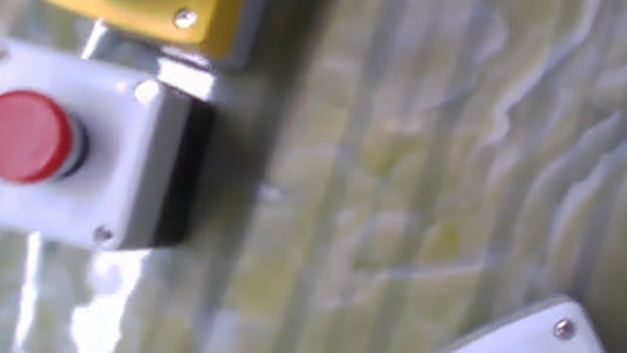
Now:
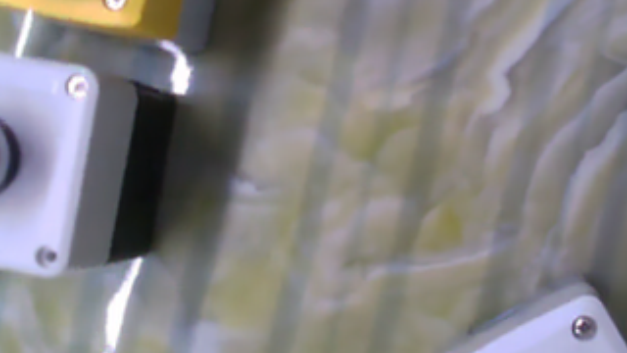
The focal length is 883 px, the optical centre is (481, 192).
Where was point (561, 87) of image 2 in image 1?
[555, 127]
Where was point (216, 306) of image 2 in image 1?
[236, 296]
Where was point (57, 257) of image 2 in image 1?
[113, 236]
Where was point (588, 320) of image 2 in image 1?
[569, 323]
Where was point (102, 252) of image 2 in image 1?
[147, 236]
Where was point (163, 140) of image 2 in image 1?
[203, 144]
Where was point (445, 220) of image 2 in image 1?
[445, 235]
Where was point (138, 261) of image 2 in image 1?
[170, 250]
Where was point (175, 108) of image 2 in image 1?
[214, 118]
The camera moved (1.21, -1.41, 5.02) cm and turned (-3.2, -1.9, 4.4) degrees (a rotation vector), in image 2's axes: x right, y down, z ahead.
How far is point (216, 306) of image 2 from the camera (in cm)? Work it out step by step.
In image 1: (236, 296)
Lens distortion: small
Without the rotation = (236, 296) rotated by (3.2, 1.9, -4.4) degrees = (275, 263)
Shift in x = 275 − 216 = 59 px
Pixels from centre = 275 − 481 = -206 px
Depth = (focal length × move right − pixels from centre × move ahead) / shift = (883 × 1.21 − (-206) × 5.02) / 59 = (1068.43 − (-1034.12)) / 59 = 2102.55 / 59 = 35.6 cm
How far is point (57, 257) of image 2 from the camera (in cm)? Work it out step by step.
In image 1: (113, 236)
Lens distortion: small
Without the rotation = (113, 236) rotated by (3.2, 1.9, -4.4) degrees = (150, 213)
Shift in x = 150 − 57 = 93 px
Pixels from centre = 150 − 481 = -331 px
Depth = (focal length × move right − pixels from centre × move ahead) / shift = (883 × 1.21 − (-331) × 5.02) / 93 = (1068.43 − (-1661.62)) / 93 = 2730.05 / 93 = 29.4 cm
